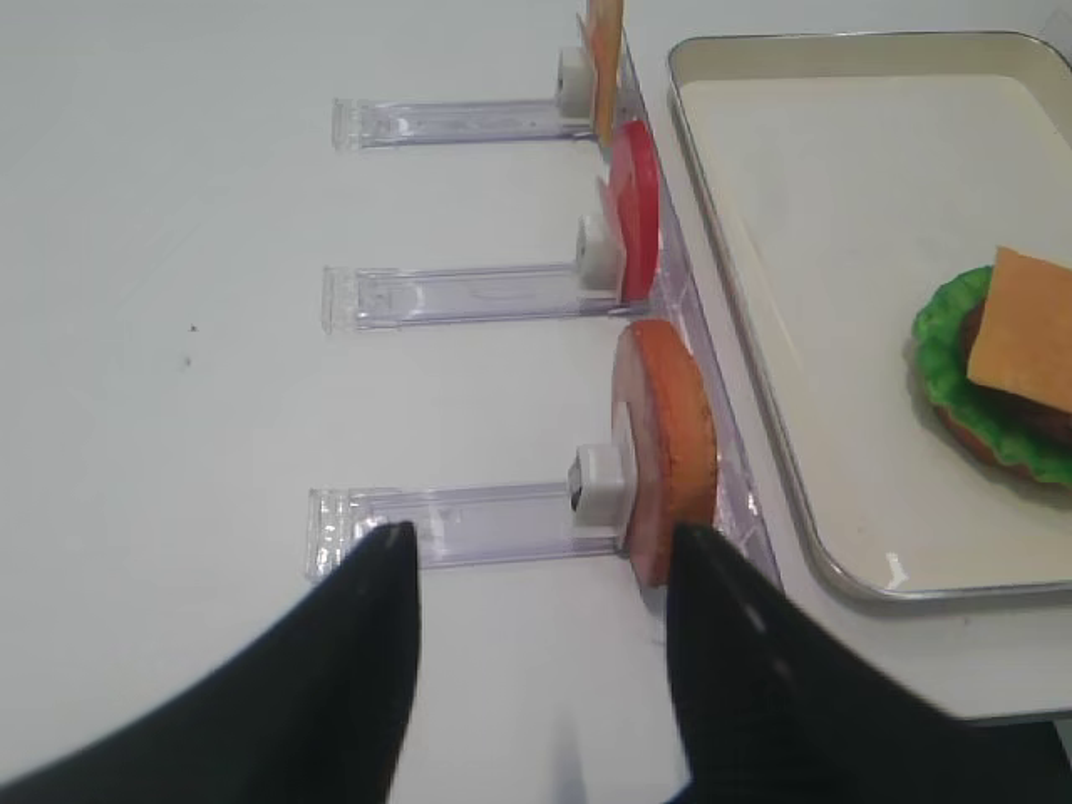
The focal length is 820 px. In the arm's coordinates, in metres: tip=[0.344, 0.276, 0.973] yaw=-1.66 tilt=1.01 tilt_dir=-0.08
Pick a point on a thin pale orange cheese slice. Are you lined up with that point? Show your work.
Thin pale orange cheese slice: pixel (1022, 352)
Spot straight below the gripper: (541, 798)
Gap right in the picture ≈ 0.197 m
Gap up in the picture ≈ 0.154 m
Picture right, in the arm's axes = (cos(yaw), sin(yaw)) = (cos(-1.66), sin(-1.66)) = (-0.089, -0.996)
Picture up, in the arm's axes = (-sin(yaw), cos(yaw)) = (0.996, -0.089)
Move = gap right × picture right + gap up × picture up = 0.197 × (-0.089, -0.996) + 0.154 × (0.996, -0.089) = (0.136, -0.210) m
Goal = tip + move = (0.344, 0.276) + (0.136, -0.210) = (0.480, 0.066) m
Distance to move = √(0.136² + (-0.210)²) = 0.250 m
Lined up (within 0.02 m)? 0.250 ≥ 0.02, so no
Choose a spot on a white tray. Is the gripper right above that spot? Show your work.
White tray: pixel (868, 166)
Spot straight below the gripper: (541, 798)
Gap right in the picture ≈ 0.193 m
Gap up in the picture ≈ 0.326 m
Picture right, in the arm's axes = (cos(yaw), sin(yaw)) = (cos(-1.66), sin(-1.66)) = (-0.089, -0.996)
Picture up, in the arm's axes = (-sin(yaw), cos(yaw)) = (0.996, -0.089)
Move = gap right × picture right + gap up × picture up = 0.193 × (-0.089, -0.996) + 0.326 × (0.996, -0.089) = (0.308, -0.221) m
Goal = tip + move = (0.344, 0.276) + (0.308, -0.221) = (0.652, 0.055) m
Distance to move = √(0.308² + (-0.221)²) = 0.379 m
Lined up (within 0.02 m)? 0.379 ≥ 0.02, so no
